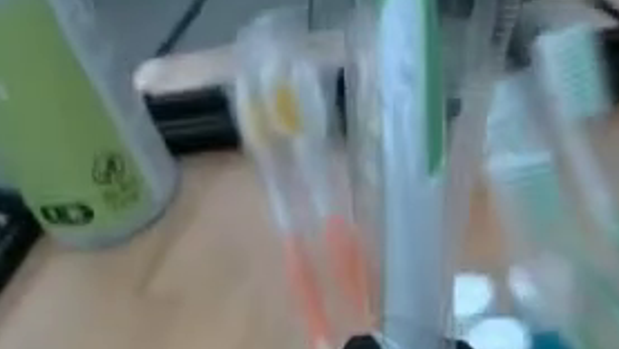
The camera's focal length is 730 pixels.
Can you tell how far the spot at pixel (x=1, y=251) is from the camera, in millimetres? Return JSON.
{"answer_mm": 538}
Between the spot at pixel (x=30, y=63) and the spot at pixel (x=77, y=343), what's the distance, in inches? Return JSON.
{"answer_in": 6.8}
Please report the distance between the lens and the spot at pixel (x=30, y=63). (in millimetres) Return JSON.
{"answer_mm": 448}
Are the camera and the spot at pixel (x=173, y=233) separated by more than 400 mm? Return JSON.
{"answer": true}
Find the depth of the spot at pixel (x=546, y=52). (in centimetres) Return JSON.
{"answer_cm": 23.5}
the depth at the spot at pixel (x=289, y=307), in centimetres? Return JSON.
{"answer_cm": 42.5}
